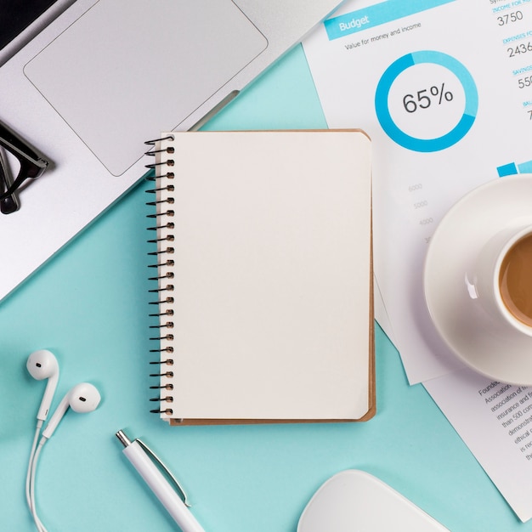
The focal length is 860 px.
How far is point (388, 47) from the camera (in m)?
0.45
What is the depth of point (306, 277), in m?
0.44
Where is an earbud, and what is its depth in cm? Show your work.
Position in the image: (44, 371)
Edges: (42, 349), (45, 418)
Size in the image = sqrt((45 - 42)^2 + (418 - 349)^2) = 69 px
True size: about 3.6 cm
Depth = focal length * true size / size in the image = 860 * 3.6 / 69 = 44.9 cm
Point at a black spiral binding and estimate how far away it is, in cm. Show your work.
Position in the image: (158, 265)
Edges: (161, 140), (163, 413)
Size in the image = sqrt((163 - 161)^2 + (413 - 140)^2) = 273 px
True size: about 13.9 cm
Depth = focal length * true size / size in the image = 860 * 13.9 / 273 = 43.8 cm
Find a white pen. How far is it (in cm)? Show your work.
Position in the image: (159, 482)
Edges: (121, 430), (196, 531)
Size in the image = sqrt((196 - 121)^2 + (531 - 430)^2) = 126 px
True size: about 6.6 cm
Depth = focal length * true size / size in the image = 860 * 6.6 / 126 = 45.0 cm
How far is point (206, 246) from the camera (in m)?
0.44
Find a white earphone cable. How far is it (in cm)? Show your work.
Position in the image: (31, 462)
Edges: (30, 511), (38, 420)
Size in the image = sqrt((38 - 30)^2 + (511 - 420)^2) = 91 px
True size: about 4.9 cm
Depth = focal length * true size / size in the image = 860 * 4.9 / 91 = 46.3 cm
